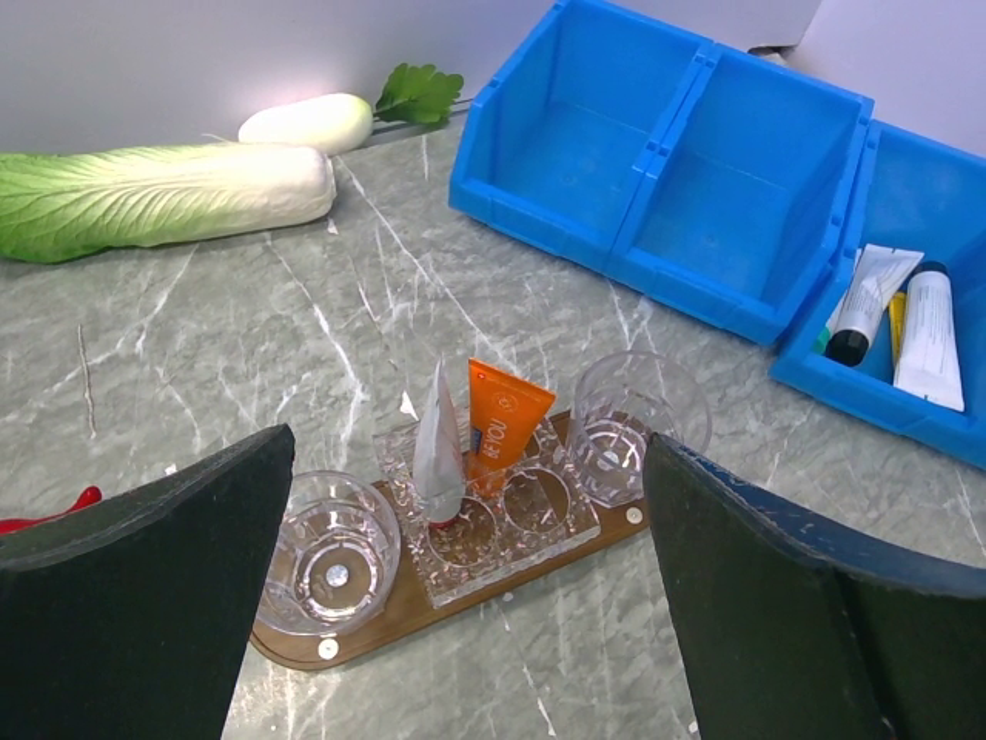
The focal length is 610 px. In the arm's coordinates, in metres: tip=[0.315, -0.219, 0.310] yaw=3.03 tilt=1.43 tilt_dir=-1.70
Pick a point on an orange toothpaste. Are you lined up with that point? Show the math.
Orange toothpaste: pixel (509, 404)
Going straight down, the gripper lands at: (441, 603)
Offset right in the image ≈ 0.028 m
Offset up in the image ≈ 0.085 m
Image right, in the arm's axes = (cos(yaw), sin(yaw)) = (cos(3.03), sin(3.03)) = (-0.994, 0.111)
Image up, in the arm's axes = (-sin(yaw), cos(yaw)) = (-0.111, -0.994)
Move = offset right * image right + offset up * image up = 0.028 * (-0.994, 0.111) + 0.085 * (-0.111, -0.994) = (-0.037, -0.081) m
New position = tip + move = (0.315, -0.219) + (-0.037, -0.081) = (0.278, -0.300) m
Length of the move = sqrt((-0.037)^2 + (-0.081)^2) = 0.089 m
Lined up (within 0.02 m)? 0.089 >= 0.02, so no
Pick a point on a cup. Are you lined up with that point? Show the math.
Cup: pixel (635, 393)
Going straight down, the gripper lands at: (441, 603)
Offset right in the image ≈ 0.151 m
Offset up in the image ≈ 0.184 m
Image right, in the arm's axes = (cos(yaw), sin(yaw)) = (cos(3.03), sin(3.03)) = (-0.994, 0.111)
Image up, in the arm's axes = (-sin(yaw), cos(yaw)) = (-0.111, -0.994)
Move = offset right * image right + offset up * image up = 0.151 * (-0.994, 0.111) + 0.184 * (-0.111, -0.994) = (-0.171, -0.166) m
New position = tip + move = (0.315, -0.219) + (-0.171, -0.166) = (0.144, -0.385) m
Length of the move = sqrt((-0.171)^2 + (-0.166)^2) = 0.238 m
Lined up (within 0.02 m)? 0.238 >= 0.02, so no
